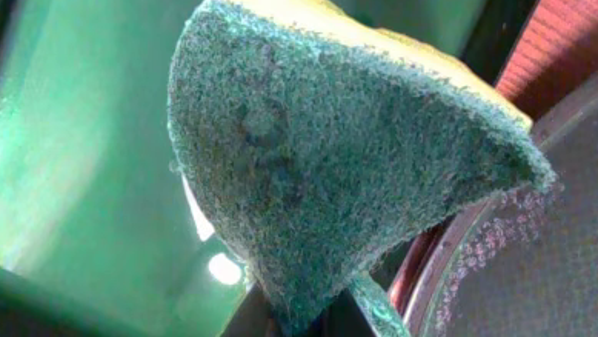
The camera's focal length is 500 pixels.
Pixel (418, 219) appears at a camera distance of 3 in.
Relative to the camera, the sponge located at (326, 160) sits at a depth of 3 in.
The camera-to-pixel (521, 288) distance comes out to 9 in.
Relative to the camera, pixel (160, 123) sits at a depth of 8 in.
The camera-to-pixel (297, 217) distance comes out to 3 in.
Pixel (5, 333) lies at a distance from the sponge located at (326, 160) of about 8 in.
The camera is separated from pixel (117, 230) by 9 in.
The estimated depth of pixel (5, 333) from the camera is 9 in.
